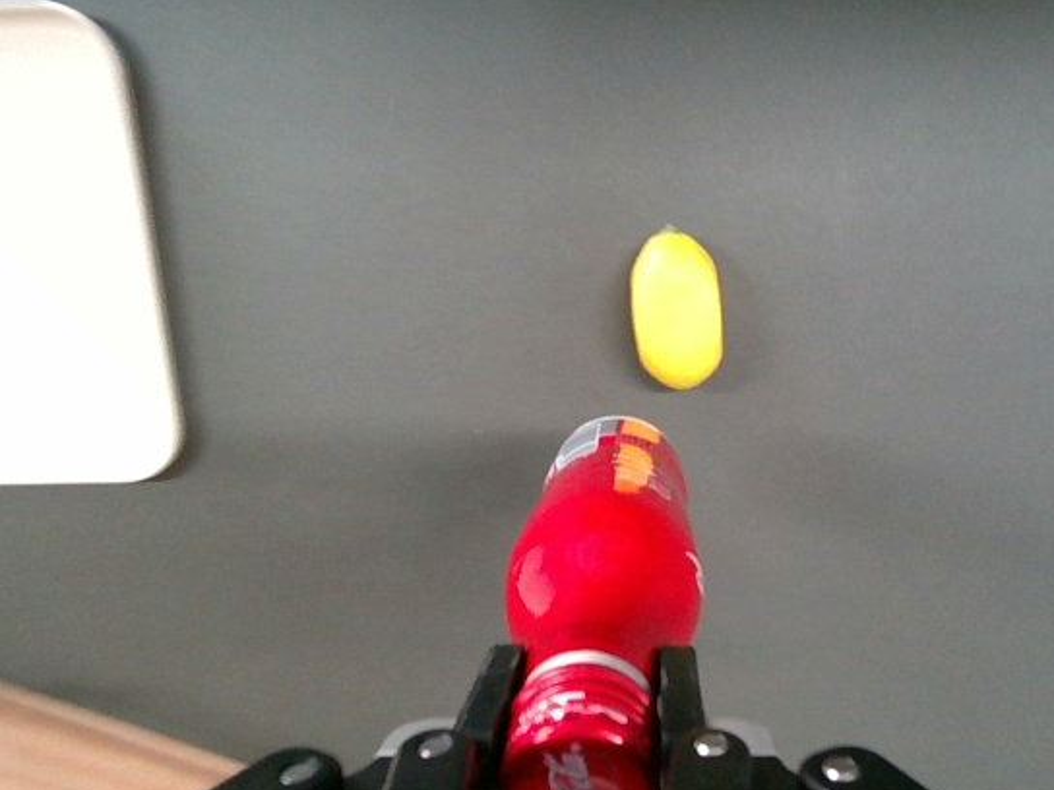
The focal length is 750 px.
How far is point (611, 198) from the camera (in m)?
0.42
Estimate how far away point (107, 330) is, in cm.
43.7
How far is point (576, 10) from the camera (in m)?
0.40
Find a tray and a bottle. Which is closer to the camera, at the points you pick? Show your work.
Tray: pixel (80, 256), depth ≈ 42.8 cm
Bottle: pixel (603, 576), depth ≈ 15.9 cm
Compare the depths: 15.9 < 42.8
Closer to the camera: bottle
